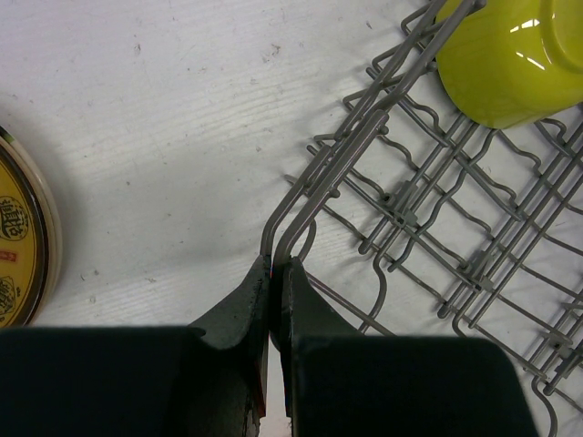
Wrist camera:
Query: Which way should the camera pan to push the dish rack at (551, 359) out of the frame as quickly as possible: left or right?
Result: left
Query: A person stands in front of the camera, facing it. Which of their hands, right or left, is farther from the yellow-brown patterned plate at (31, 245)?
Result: left
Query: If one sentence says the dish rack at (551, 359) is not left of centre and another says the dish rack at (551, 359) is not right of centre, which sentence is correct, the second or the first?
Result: the first
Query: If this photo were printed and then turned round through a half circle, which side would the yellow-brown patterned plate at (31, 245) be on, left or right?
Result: right
